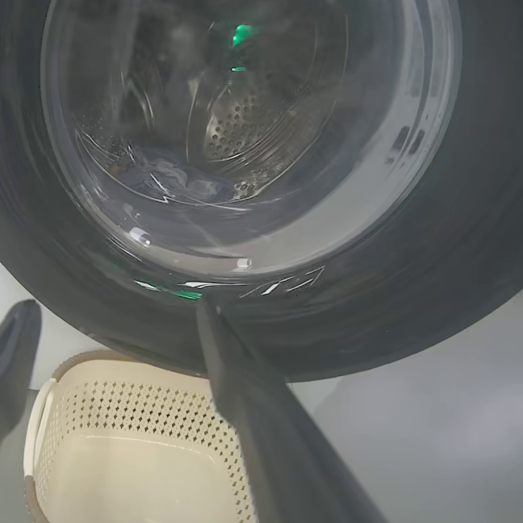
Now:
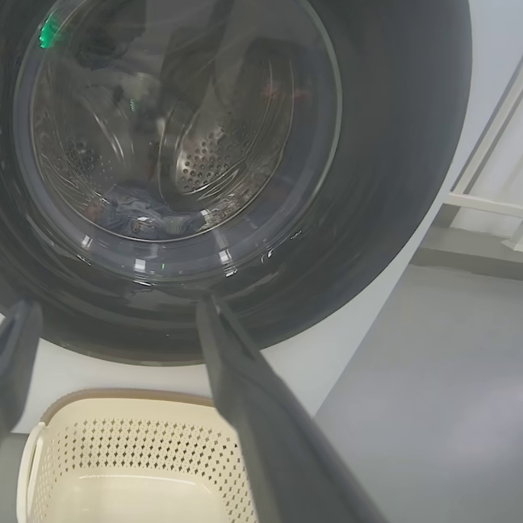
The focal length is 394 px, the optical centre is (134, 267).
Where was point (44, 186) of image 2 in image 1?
[68, 143]
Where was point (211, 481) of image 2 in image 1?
[216, 452]
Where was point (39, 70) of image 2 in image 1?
[71, 17]
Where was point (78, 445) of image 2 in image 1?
[87, 405]
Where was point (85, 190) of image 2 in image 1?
[110, 150]
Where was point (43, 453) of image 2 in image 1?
[52, 409]
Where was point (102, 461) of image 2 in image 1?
[110, 423]
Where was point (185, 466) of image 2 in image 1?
[191, 434]
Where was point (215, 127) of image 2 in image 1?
[250, 93]
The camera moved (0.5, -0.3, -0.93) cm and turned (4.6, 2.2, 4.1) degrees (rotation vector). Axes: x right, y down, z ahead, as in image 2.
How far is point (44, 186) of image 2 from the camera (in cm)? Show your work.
Match in image 1: (68, 143)
Lens distortion: small
Without the rotation = (68, 143) rotated by (-4.6, -2.2, -4.1) degrees = (46, 182)
Shift in y = 182 - 186 = -4 px, too small to triangulate
Depth: about 39.1 cm
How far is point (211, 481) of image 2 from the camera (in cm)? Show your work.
Match in image 1: (216, 452)
Lens distortion: small
Without the rotation = (216, 452) rotated by (-4.6, -2.2, -4.1) degrees = (218, 484)
Shift in x = 218 - 211 = 7 px, too small to triangulate
Depth: about 57.9 cm
